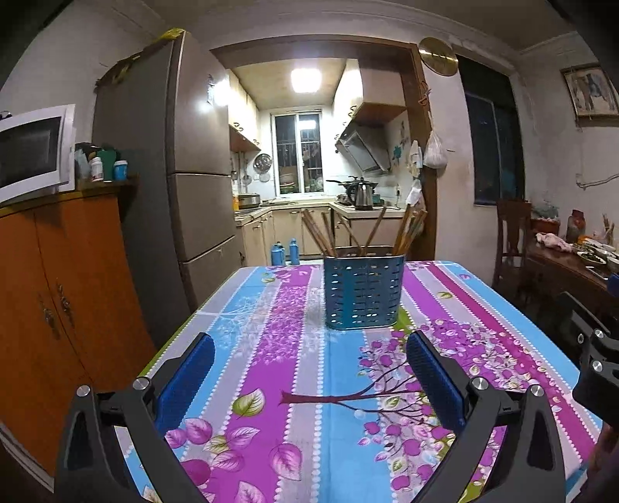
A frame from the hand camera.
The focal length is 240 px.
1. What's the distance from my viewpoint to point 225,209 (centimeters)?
Roughly 120.3 centimeters from the viewpoint.
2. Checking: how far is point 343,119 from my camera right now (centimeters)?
228.0 centimeters or so.
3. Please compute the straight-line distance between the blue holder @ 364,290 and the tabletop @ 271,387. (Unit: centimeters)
About 22.6 centimeters.
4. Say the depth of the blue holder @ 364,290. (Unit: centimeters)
That's 41.2 centimeters.
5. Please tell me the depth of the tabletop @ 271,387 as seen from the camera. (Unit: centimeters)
I'd estimate 30.7 centimeters.
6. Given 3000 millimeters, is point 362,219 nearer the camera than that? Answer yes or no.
Yes
